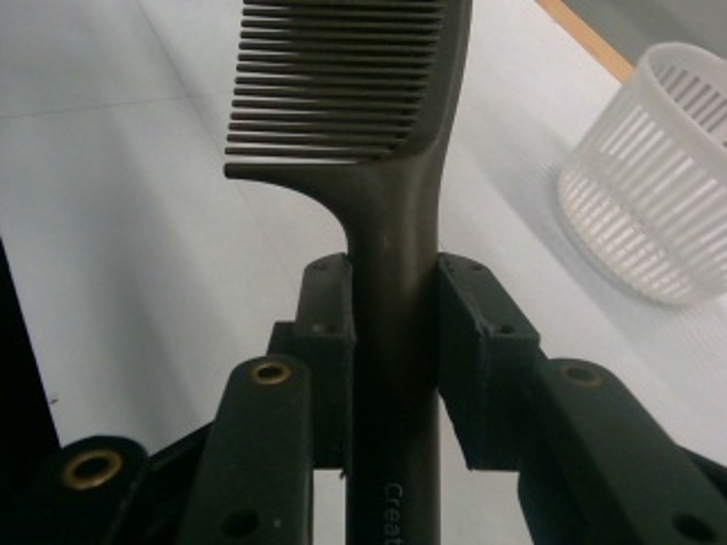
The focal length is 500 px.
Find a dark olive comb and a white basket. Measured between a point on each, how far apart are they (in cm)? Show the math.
Dark olive comb: pixel (348, 66), depth ~ 9.0 cm
White basket: pixel (694, 182), depth ~ 24.6 cm
Difference in the image plane ~ 17.4 cm
Depth difference = 24.6 - 9.0 = 15.6 cm
Distance = sqrt(difference in the image plane**2 + depth difference**2) = sqrt(17.4**2 + 15.6**2) = 23.4 cm
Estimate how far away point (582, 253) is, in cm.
31.1
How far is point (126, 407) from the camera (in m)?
0.187
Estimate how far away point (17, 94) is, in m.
0.252
